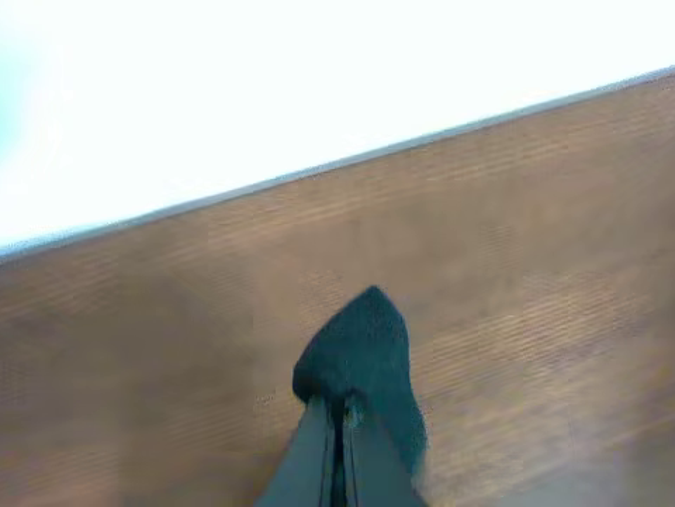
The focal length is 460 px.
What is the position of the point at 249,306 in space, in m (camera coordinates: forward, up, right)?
(0.186, -0.021, -0.036)

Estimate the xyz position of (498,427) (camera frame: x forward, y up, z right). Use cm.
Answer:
(17.2, -6.6, 6.1)

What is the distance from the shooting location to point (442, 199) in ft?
0.661

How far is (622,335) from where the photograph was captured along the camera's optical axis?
0.601 feet

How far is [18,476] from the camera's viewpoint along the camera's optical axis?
16.6 centimetres

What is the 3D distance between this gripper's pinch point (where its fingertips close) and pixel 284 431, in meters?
0.085

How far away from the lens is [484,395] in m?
0.176

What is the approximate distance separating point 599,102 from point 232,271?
0.192 m

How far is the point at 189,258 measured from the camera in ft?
0.631

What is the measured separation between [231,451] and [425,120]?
16.0 cm

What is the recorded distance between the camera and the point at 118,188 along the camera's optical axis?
192 millimetres

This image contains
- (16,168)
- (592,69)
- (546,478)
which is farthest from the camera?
(592,69)

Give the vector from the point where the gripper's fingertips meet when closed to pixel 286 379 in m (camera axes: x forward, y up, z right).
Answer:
(0.082, -0.015, -0.021)

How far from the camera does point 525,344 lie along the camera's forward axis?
0.182 m

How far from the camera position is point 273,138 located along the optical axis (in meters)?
0.199

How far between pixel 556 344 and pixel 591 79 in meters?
0.130

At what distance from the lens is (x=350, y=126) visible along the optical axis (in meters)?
0.202

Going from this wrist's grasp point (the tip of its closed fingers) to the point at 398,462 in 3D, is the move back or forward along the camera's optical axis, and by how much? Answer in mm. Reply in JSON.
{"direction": "back", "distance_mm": 31}

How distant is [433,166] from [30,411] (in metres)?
0.191

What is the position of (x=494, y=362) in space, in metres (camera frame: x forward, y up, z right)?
(0.179, -0.043, 0.062)

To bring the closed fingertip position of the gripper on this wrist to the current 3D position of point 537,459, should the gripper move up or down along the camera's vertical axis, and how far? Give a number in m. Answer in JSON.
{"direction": "down", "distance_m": 0.043}

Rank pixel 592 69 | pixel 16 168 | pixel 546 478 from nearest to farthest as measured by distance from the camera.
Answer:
pixel 546 478, pixel 16 168, pixel 592 69

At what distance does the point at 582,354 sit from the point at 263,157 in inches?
6.11

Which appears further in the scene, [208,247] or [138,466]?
[208,247]

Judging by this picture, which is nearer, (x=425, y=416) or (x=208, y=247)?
(x=425, y=416)

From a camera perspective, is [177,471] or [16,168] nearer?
[177,471]

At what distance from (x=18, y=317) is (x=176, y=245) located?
0.067 meters
